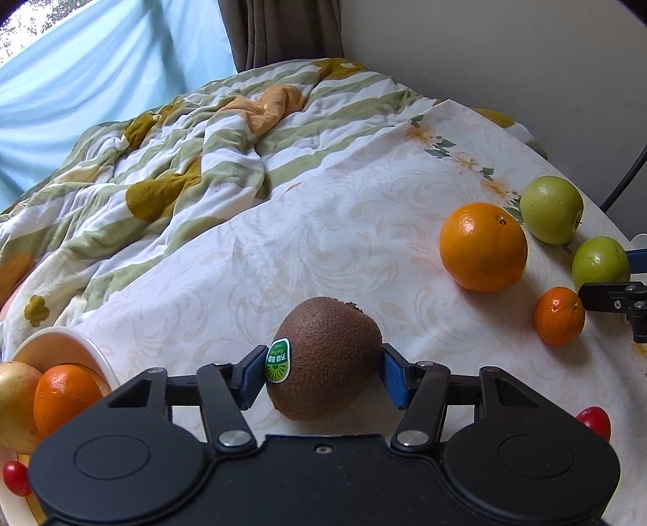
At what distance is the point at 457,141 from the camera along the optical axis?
26.1 cm

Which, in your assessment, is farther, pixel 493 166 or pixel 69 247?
pixel 69 247

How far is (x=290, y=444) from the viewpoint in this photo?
0.061 m

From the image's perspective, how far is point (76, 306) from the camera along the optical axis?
417 millimetres

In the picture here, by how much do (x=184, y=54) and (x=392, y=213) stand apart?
50.67 inches

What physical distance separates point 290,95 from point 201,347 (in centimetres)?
71.8

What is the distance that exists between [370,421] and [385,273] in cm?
9.1

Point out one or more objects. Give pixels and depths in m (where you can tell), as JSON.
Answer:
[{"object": "brown kiwi", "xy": [325, 358], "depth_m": 0.126}, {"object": "green sticker", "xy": [278, 360], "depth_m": 0.130}, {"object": "white patterned cloth", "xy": [323, 227], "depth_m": 0.213}, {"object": "white bowl", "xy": [60, 344]}]

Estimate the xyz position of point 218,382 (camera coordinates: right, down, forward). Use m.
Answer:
(-0.034, 0.032, 0.089)

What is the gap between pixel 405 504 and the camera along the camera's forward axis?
42 millimetres

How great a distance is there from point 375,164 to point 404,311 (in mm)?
148

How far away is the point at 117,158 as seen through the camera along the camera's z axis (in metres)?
0.670

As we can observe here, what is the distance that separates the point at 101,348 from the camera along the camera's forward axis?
17.4 centimetres

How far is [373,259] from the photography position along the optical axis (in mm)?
195

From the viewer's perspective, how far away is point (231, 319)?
0.589ft

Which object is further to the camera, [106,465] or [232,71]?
[232,71]

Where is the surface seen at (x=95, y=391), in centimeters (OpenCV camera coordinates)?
(-13.2, 6.2, 12.9)

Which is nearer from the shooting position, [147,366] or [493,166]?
[147,366]
